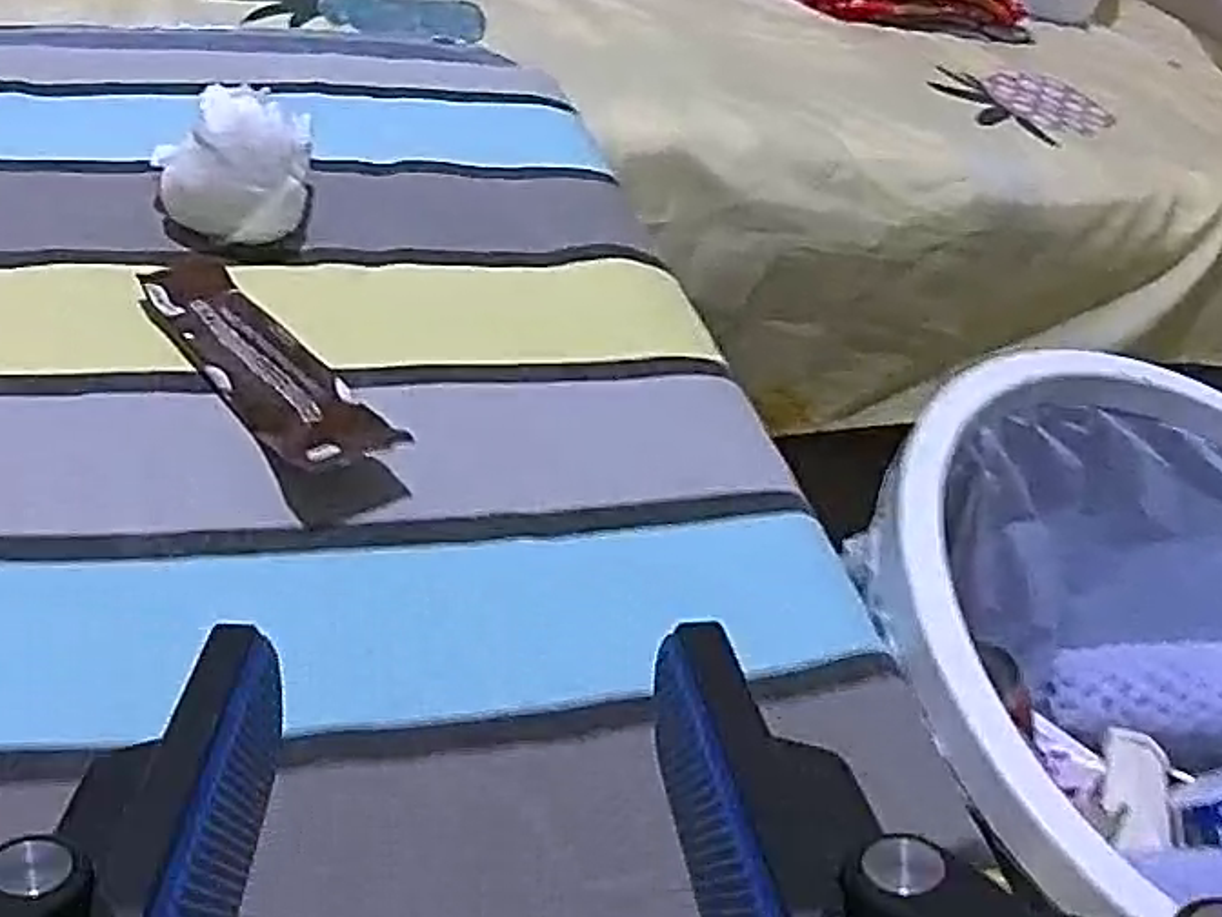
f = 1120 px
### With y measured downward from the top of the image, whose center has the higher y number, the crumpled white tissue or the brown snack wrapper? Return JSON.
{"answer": "the brown snack wrapper"}

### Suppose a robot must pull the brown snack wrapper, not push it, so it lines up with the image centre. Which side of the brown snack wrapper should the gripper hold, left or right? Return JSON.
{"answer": "right"}

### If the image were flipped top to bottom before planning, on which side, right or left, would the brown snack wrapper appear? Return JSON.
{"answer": "left"}

